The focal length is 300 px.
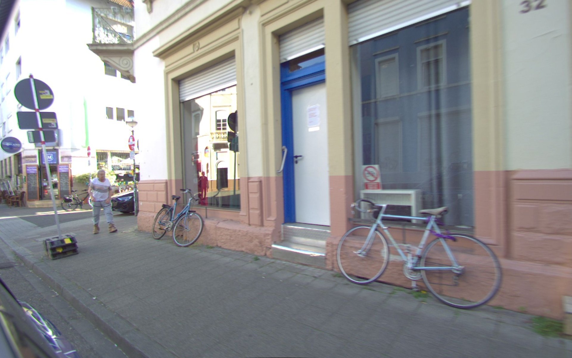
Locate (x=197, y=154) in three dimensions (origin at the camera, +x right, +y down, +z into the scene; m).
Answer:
(-2.00, -0.53, 7.03)

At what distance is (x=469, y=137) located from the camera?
3.53 metres

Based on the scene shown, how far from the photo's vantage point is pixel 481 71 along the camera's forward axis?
2818 millimetres

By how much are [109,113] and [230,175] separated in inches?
851

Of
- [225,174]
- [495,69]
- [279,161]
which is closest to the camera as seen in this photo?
[495,69]

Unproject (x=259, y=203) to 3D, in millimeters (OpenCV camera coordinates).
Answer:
(-352, 385, 4712)

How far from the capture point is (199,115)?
712 centimetres

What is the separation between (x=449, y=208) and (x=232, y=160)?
4305 mm

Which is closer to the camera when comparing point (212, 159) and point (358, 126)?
point (358, 126)

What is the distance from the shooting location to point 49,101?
5764 millimetres

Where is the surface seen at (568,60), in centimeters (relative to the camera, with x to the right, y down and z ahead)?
(231, -92, 240)

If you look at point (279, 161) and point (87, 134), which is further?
point (87, 134)

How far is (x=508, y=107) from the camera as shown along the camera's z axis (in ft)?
8.68

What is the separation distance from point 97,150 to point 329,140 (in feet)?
63.7

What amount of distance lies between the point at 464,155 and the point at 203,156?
17.2 feet

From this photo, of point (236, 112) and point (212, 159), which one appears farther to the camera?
point (212, 159)

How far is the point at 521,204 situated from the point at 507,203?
0.10 metres

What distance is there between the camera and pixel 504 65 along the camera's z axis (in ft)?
8.77

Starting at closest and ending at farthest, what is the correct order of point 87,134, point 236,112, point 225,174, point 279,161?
1. point 279,161
2. point 236,112
3. point 225,174
4. point 87,134

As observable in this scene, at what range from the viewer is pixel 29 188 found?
57.6ft

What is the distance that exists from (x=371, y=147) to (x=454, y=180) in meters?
1.10

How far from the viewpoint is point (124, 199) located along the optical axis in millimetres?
11530

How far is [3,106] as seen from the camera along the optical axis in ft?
77.7
